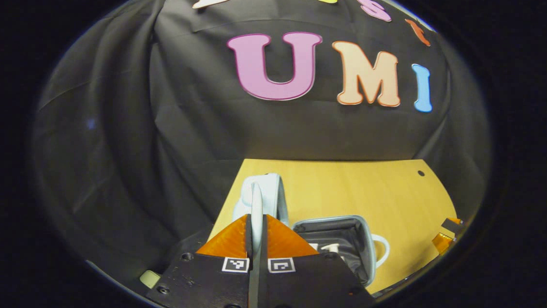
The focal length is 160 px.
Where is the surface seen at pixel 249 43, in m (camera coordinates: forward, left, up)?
(0.391, 0.068, 0.420)

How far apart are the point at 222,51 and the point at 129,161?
59.5 cm

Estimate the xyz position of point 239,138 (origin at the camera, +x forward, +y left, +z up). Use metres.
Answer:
(0.669, 0.151, 0.079)

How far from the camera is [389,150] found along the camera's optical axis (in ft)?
2.152

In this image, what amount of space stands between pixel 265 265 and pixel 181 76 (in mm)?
683

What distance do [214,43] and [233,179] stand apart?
0.761 meters

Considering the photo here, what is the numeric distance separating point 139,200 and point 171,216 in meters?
0.264

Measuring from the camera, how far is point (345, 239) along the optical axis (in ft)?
1.137

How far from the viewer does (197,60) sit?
42.5cm

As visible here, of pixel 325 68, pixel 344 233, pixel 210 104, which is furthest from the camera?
pixel 210 104

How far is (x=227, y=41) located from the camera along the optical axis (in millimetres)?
384

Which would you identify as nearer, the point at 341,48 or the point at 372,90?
the point at 341,48

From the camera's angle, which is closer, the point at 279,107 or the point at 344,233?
the point at 344,233

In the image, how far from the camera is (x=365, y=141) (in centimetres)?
63.3

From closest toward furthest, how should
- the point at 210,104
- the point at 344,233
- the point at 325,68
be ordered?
the point at 344,233 → the point at 325,68 → the point at 210,104

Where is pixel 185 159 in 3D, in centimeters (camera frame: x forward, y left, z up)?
(68.5, 43.6, -3.1)

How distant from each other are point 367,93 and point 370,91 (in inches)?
0.78

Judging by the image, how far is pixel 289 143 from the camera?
67.1 centimetres

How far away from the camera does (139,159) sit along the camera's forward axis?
462mm

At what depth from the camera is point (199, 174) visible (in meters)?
0.760

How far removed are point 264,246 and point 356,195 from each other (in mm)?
556

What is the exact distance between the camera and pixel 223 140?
68.1cm
